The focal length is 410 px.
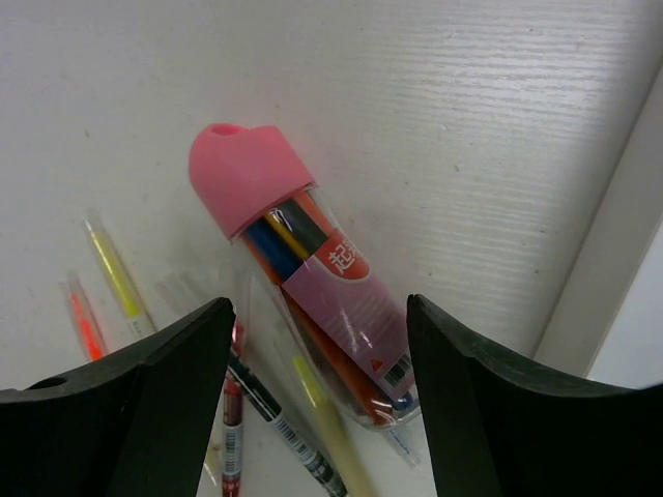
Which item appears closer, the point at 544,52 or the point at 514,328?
the point at 544,52

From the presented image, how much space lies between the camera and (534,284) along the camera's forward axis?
0.17m

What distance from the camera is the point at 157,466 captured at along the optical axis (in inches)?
3.35

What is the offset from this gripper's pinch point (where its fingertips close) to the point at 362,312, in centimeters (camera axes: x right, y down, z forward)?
(1.6, 0.3, 0.0)

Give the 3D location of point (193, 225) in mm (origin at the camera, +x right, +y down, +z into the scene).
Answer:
(-67, -13, 195)

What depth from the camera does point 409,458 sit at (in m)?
0.20

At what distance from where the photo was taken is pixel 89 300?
212mm

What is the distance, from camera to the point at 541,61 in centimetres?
15.7

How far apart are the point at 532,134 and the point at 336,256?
93 millimetres

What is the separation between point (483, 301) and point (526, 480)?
12.4cm

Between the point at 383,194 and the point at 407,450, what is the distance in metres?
0.13

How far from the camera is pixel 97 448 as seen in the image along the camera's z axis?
6.4 centimetres

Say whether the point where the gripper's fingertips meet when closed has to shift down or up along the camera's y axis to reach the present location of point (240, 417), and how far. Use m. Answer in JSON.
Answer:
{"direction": "down", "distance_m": 0.065}

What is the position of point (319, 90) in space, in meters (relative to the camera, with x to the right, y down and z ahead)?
(-0.006, -0.068, 0.173)

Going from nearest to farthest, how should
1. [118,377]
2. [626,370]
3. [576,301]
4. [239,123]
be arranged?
[118,377]
[626,370]
[576,301]
[239,123]

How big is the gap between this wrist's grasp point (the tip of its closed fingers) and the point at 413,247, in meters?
0.06

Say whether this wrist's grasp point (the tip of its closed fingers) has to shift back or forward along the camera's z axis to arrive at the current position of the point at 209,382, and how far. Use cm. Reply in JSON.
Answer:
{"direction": "back", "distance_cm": 3.0}

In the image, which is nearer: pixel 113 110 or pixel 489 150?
pixel 489 150

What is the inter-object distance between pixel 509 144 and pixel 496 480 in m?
0.13

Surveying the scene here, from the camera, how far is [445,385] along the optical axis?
97mm

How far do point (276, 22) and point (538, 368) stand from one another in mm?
162

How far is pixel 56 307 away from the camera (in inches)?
8.56

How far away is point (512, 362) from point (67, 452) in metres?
0.08

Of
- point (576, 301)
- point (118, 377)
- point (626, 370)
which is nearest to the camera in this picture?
point (118, 377)

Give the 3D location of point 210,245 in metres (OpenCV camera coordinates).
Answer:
(-0.059, -0.003, 0.195)

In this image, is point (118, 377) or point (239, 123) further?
point (239, 123)

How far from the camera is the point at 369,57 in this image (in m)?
0.17
